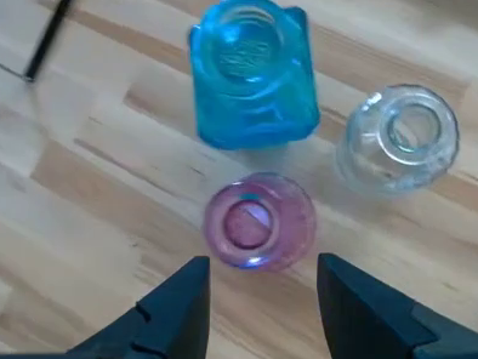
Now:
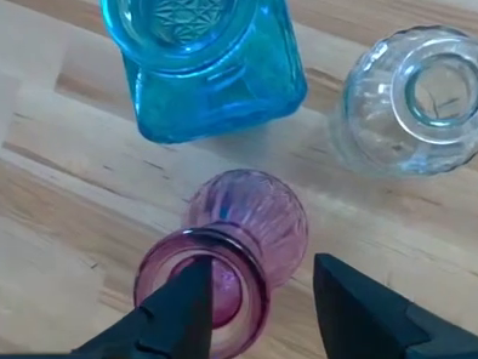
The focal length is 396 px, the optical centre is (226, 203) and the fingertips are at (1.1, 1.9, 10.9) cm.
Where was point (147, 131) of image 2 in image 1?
[205, 135]
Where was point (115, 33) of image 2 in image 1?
[199, 62]
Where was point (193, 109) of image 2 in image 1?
[238, 124]
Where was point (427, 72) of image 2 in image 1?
[403, 114]
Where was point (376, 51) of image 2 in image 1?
[372, 98]
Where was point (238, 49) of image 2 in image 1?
[274, 86]
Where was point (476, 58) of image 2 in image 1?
[436, 108]
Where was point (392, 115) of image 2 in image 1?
[377, 142]
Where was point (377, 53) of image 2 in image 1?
[373, 100]
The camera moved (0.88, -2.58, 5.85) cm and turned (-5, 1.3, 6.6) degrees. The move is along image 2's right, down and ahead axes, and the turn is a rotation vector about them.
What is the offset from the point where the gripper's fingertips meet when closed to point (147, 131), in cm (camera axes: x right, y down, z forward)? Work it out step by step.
Same point in image 1: (205, 135)
Lens distortion: small
Without the rotation = (205, 135) rotated by (5, -1.3, -6.6) degrees = (186, 102)
Shift in x = 186 - 147 = 39 px
Pixels from centre = 186 - 226 = -40 px
Depth = (focal length * move right - pixels from centre * move ahead) / shift = (396 * 0.88 - (-40) * 5.85) / 39 = (348.48 - (-234)) / 39 = 582.48 / 39 = 14.9 cm
Right of the camera = (x - centre x) * depth / focal length = (147 - 226) * 14.9 / 396 = -3.0 cm
Down from the camera = (y - centre y) * depth / focal length = (131 - 203) * 14.9 / 396 = -2.7 cm
From the fingertips = (right, down, depth) - fingertips = (-3.0, -2.7, 14.9) - (1.1, 1.9, 10.9) = (-4.1, -4.6, 4.0) cm
Between the fingers? no
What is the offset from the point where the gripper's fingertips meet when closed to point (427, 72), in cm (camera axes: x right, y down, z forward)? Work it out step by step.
Same point in image 1: (403, 114)
Lens distortion: small
Without the rotation = (403, 114) rotated by (5, -1.3, -6.6) degrees = (383, 58)
Shift in x = 383 - 427 = -44 px
Pixels from centre = 383 - 226 = 157 px
Depth = (focal length * move right - pixels from centre * move ahead) / shift = (396 * 0.88 - 157 * 5.85) / (-44) = (348.48 - 918.45) / (-44) = -569.97 / (-44) = 13.0 cm
Right of the camera = (x - centre x) * depth / focal length = (427 - 226) * 13.0 / 396 = 6.6 cm
Down from the camera = (y - centre y) * depth / focal length = (72 - 203) * 13.0 / 396 = -4.3 cm
From the fingertips = (right, down, depth) - fingertips = (6.6, -4.3, 13.0) - (1.1, 1.9, 10.9) = (5.5, -6.2, 2.1) cm
Between the fingers? no
